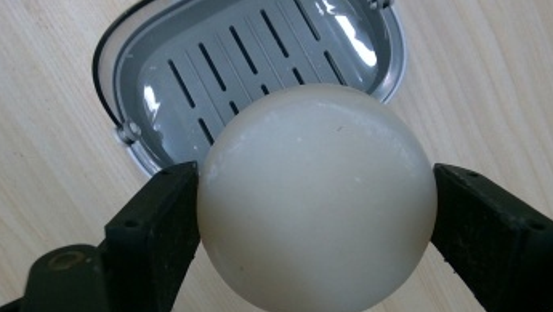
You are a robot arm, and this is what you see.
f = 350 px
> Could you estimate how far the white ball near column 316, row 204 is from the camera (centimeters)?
The depth is 7.8 cm.
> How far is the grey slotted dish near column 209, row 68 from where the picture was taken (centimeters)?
About 18.2 cm.
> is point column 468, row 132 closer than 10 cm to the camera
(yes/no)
No
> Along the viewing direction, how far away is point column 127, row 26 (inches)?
Looks like 6.2 in.
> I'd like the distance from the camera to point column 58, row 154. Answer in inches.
I'd say 7.8 in.
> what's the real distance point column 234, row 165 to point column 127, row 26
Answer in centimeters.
Looks like 11.4 cm.
